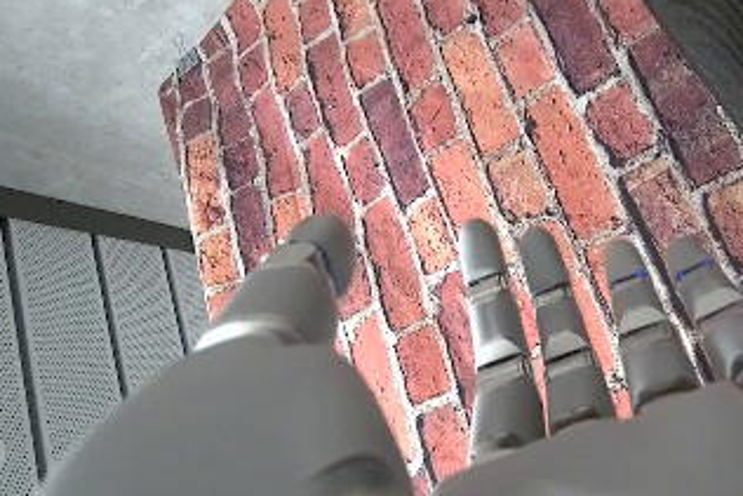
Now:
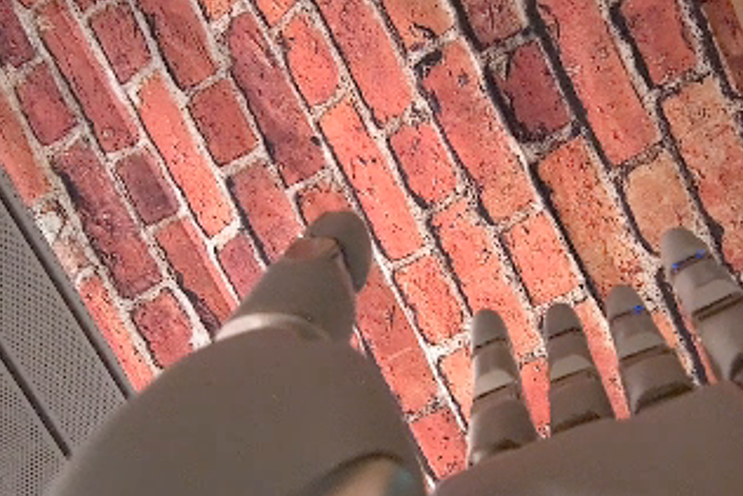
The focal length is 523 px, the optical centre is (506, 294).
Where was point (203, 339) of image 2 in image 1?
out of view
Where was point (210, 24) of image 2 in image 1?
[428, 278]
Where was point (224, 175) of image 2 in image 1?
[414, 412]
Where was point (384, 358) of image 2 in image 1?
out of view
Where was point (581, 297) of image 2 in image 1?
out of view
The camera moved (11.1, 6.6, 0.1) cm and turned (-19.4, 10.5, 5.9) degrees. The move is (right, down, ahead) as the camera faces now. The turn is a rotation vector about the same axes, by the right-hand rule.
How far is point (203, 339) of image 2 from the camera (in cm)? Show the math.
In image 1: out of view, so can't triangulate
Depth by eye ≈ 67.9 cm
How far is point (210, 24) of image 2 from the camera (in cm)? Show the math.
In image 1: (428, 278)
Lens distortion: small, but non-square pixels can throw off triangulation
Depth by eye ≈ 61.7 cm
